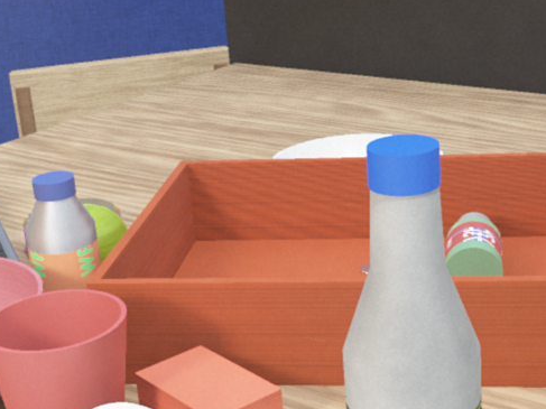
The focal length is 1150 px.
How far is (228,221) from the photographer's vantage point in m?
1.002

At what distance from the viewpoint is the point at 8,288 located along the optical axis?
2.678ft

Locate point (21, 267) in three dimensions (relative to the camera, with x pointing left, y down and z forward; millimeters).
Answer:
(175, 44, 800)

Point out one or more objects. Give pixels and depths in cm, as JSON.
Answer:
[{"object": "cup", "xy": [56, 374], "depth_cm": 64.1}, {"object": "bottle", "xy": [410, 337], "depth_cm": 47.0}]

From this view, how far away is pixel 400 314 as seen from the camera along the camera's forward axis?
0.471 m

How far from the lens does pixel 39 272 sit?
2.722 ft

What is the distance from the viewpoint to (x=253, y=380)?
2.295ft

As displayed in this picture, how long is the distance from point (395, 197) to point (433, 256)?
0.101 feet

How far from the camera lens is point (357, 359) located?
0.484m

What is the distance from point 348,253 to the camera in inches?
37.72

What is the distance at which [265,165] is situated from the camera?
979 mm

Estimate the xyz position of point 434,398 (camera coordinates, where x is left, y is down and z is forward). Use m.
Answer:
(-0.067, 0.081, 0.474)

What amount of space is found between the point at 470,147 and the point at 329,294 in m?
0.529
